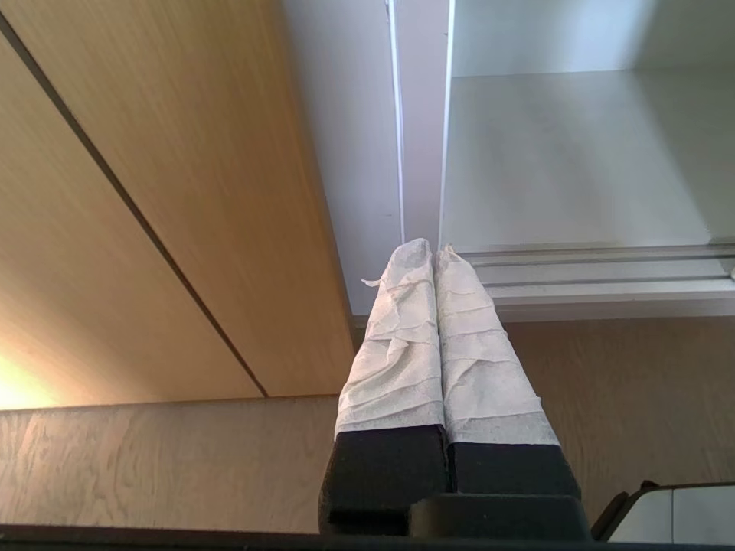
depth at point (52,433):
83.5 centimeters
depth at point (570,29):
107.2 centimeters
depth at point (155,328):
59.8 centimeters
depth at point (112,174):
38.9 centimeters
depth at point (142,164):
38.1 centimeters
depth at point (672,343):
84.3 centimeters
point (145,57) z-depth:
30.9 centimeters
